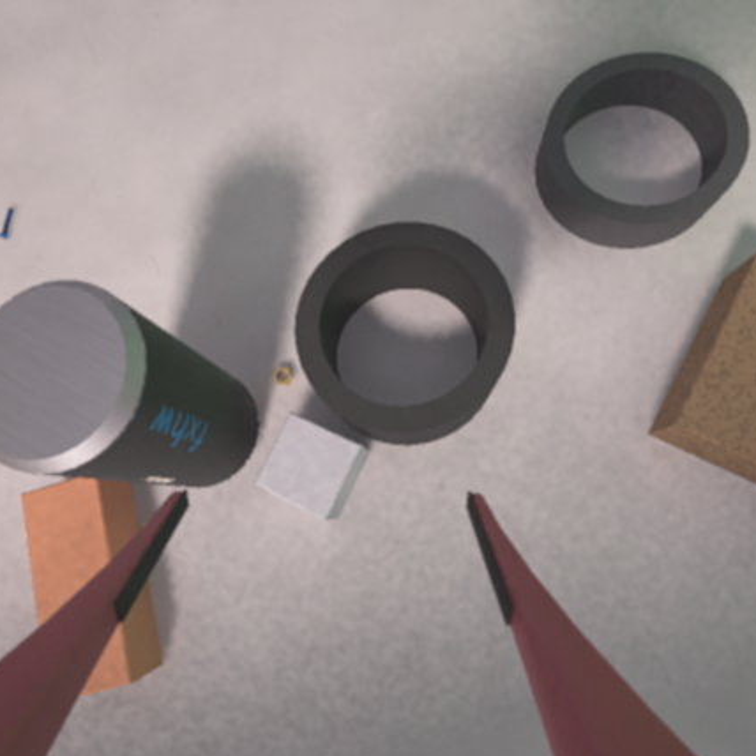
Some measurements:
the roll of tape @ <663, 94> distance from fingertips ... 28.9 cm
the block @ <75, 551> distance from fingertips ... 17.6 cm
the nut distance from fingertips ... 15.2 cm
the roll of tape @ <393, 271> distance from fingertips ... 15.7 cm
